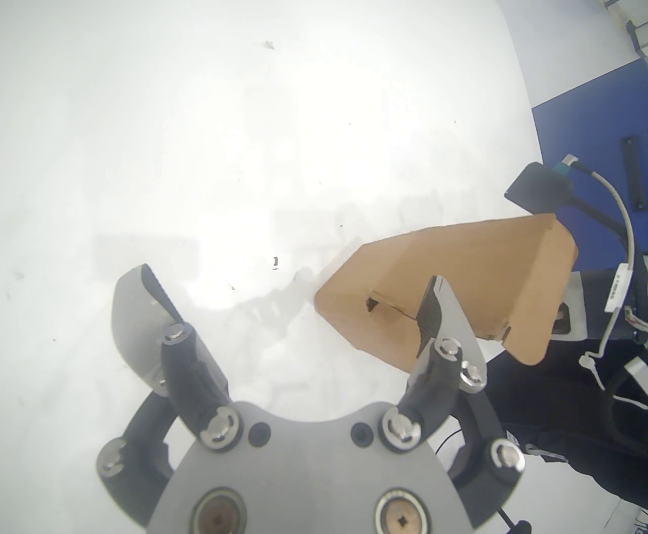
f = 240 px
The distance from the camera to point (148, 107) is 18 cm.
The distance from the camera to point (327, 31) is 25 cm.
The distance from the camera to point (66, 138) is 16 cm.
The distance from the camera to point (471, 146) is 33 cm.
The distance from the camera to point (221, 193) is 20 cm.
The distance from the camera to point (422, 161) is 29 cm.
